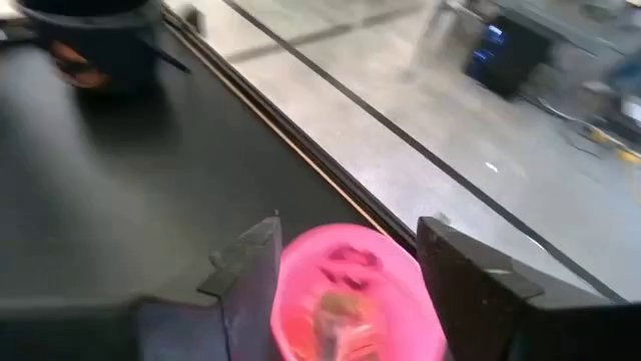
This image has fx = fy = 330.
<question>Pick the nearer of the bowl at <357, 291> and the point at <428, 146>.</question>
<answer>The nearer one is the bowl at <357, 291>.</answer>
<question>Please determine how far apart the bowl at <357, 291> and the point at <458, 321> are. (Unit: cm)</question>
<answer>Looks like 29.5 cm.</answer>
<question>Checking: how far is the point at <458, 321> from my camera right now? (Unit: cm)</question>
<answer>Around 8.1 cm.</answer>
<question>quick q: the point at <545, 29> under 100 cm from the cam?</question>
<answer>No</answer>
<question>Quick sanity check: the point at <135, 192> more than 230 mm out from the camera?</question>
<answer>Yes</answer>
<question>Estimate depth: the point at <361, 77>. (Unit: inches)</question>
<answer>88.3 in, roughly.</answer>
